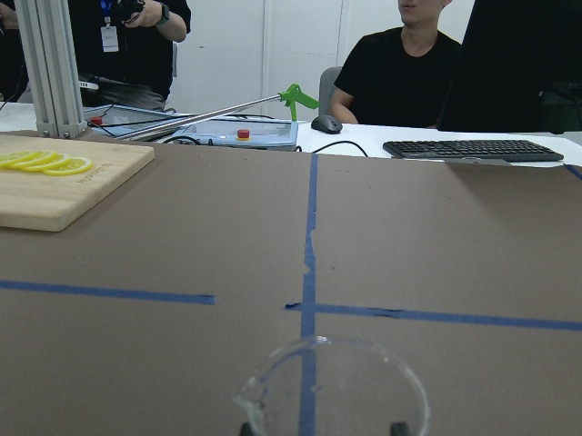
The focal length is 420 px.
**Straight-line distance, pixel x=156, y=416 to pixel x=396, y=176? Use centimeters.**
About 46.4 centimeters apart.

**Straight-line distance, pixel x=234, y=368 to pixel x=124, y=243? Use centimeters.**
About 18.7 centimeters apart.

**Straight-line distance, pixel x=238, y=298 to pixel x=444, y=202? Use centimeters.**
About 31.4 centimeters apart.

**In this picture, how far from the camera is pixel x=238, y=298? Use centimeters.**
Looks like 32.3 centimeters.

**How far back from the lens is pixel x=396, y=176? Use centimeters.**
About 59.8 centimeters.

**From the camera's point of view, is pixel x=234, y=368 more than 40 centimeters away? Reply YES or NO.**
NO

